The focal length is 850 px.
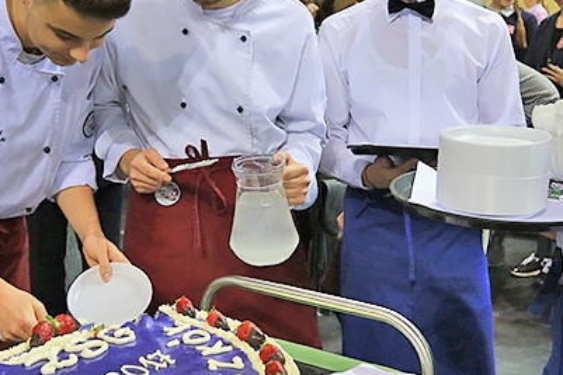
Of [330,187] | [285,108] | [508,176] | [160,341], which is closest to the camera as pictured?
[508,176]

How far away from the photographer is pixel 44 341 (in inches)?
59.0

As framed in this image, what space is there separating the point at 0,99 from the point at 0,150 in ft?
0.35

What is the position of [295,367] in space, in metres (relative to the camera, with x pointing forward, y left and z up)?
(1.46, -0.02, -0.31)

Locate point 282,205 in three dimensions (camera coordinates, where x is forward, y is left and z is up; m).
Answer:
(1.60, 0.00, -0.03)

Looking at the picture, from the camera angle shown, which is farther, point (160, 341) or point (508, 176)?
point (160, 341)

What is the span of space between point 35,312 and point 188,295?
48 centimetres

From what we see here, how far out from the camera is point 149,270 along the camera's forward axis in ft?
6.23

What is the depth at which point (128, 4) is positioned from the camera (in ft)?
4.81

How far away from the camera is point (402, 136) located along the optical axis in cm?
207

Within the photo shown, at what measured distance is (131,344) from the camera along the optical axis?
1502 mm

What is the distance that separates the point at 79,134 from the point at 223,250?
405 millimetres

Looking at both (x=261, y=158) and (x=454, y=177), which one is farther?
(x=261, y=158)

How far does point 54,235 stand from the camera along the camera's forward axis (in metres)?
3.19

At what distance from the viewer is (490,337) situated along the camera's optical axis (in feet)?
6.93

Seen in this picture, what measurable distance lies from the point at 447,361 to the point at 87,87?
42.8 inches

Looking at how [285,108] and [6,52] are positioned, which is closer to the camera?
[6,52]

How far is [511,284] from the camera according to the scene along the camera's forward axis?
467 centimetres

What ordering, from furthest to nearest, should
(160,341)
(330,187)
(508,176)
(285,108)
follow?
1. (330,187)
2. (285,108)
3. (160,341)
4. (508,176)

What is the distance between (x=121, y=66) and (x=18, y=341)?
0.65m

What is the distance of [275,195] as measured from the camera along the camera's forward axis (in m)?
1.58

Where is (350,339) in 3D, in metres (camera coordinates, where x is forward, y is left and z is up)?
(2.14, -0.17, -0.38)

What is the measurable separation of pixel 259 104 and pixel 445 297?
65 centimetres
